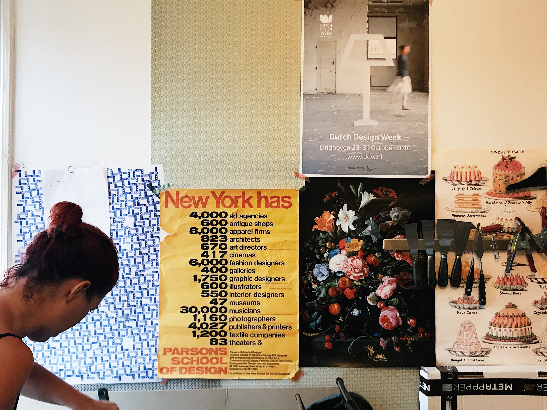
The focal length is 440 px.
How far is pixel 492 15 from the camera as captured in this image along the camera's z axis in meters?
1.60

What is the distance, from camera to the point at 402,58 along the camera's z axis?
1593mm

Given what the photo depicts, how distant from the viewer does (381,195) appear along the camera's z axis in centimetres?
159

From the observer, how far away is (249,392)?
1.55 metres

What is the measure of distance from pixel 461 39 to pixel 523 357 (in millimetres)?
1173

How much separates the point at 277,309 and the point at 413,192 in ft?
2.13

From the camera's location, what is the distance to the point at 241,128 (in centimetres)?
160

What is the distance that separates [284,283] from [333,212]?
31 cm

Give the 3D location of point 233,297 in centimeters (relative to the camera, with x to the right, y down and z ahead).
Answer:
(-14, 34, 159)

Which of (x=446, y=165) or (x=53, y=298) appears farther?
(x=446, y=165)

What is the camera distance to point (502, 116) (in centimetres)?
160

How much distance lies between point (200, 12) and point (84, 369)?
1365 mm

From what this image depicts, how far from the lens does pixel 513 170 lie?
5.23 feet

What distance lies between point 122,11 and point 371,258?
1.28 m

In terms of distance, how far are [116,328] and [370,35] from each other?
141 cm

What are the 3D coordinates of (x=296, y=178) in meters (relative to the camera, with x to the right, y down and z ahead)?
(0.08, -0.10, 1.60)

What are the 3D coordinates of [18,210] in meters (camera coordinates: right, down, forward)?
(-0.94, 0.02, 1.63)

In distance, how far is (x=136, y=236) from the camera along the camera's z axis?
1611mm

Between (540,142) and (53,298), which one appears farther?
(540,142)

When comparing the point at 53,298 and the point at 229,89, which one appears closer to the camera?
the point at 53,298

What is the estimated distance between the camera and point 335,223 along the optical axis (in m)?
1.60
